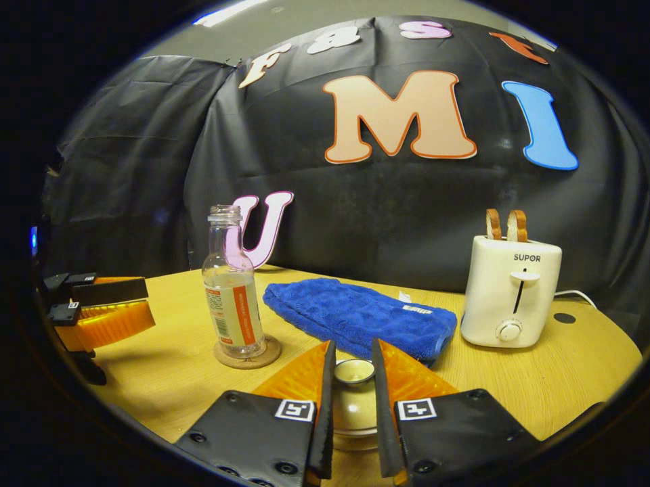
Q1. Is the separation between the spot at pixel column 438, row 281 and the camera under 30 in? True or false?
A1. True

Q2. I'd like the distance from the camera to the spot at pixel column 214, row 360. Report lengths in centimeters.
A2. 21.8 cm

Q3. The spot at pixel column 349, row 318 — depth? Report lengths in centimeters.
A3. 30.2 cm

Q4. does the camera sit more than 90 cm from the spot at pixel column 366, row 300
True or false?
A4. False

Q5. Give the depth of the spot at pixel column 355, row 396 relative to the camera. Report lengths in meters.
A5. 0.090 m

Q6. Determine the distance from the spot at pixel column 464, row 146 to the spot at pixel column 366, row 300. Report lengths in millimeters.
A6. 451 mm

